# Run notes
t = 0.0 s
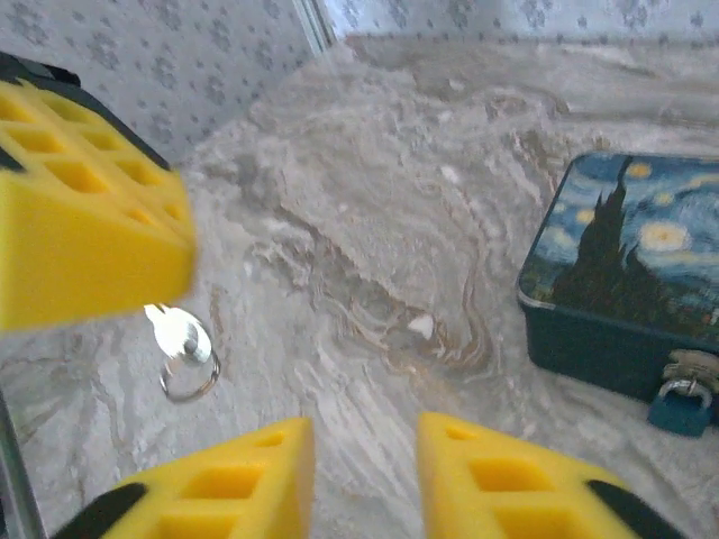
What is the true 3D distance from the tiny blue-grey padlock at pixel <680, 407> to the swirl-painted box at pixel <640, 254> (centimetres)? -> About 7.9 centimetres, straight-line.
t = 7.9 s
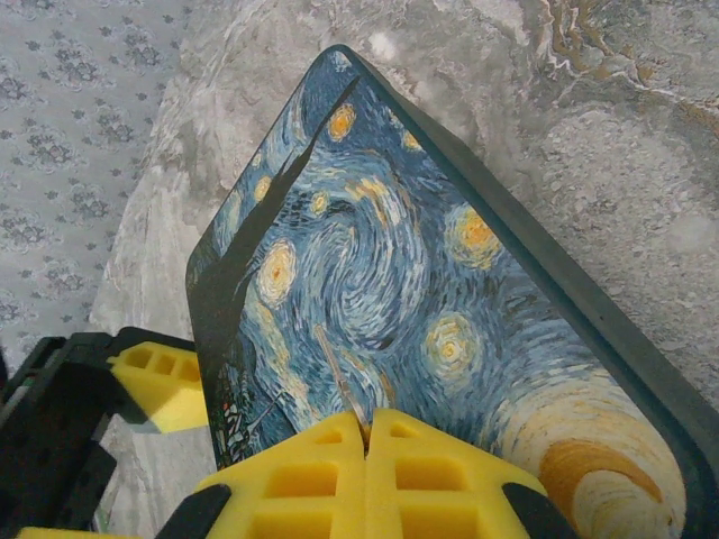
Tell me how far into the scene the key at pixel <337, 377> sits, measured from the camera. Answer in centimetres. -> Maybe 11.9 centimetres.
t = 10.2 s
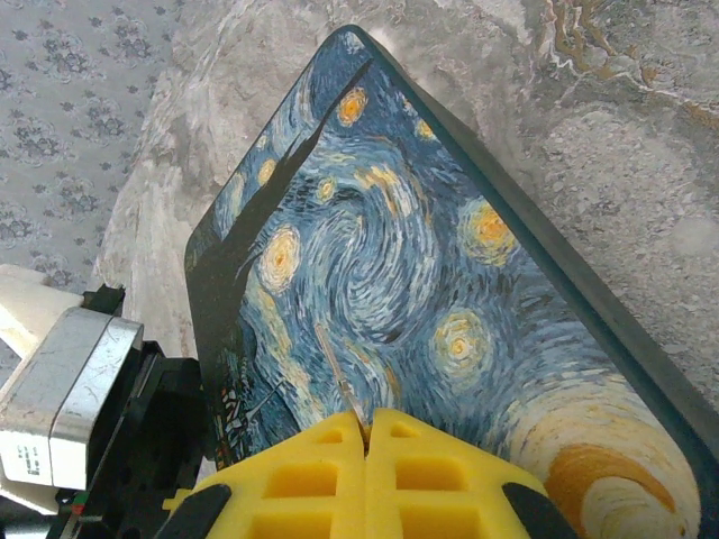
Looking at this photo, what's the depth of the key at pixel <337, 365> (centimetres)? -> Around 11.8 centimetres.
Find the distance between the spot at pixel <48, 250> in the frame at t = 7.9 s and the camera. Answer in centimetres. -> Its depth is about 61.0 centimetres.
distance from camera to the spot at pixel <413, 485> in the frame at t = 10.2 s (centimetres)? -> About 7.3 centimetres.
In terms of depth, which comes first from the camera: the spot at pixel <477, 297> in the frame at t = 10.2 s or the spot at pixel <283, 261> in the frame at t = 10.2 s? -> The spot at pixel <477, 297> in the frame at t = 10.2 s sits closer.
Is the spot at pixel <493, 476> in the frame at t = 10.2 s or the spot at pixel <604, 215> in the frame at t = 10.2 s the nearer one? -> The spot at pixel <493, 476> in the frame at t = 10.2 s is closer.
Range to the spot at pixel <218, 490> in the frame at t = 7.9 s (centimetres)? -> About 6.3 centimetres.
